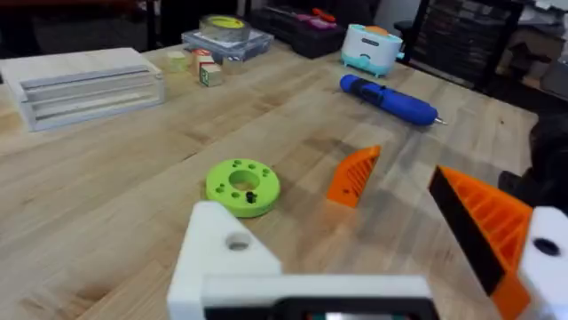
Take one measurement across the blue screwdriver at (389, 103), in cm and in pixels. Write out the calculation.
True size ≈ 4.3 cm
Edge pixels: (386, 111), (395, 91)
Size in pixels = √((395 − 386)² + (111 − 91)²) = 22 px
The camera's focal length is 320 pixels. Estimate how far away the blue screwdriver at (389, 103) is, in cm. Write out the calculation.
Depth = focal length × true size / size in pixels = 320 × 4.3 / 22 = 62.5 cm
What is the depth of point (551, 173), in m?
0.376
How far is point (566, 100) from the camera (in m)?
1.649
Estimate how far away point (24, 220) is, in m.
0.315
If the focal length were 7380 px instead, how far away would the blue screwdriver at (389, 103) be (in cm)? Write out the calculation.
Depth = focal length × true size / size in pixels = 7380 × 4.3 / 22 = 1442.5 cm
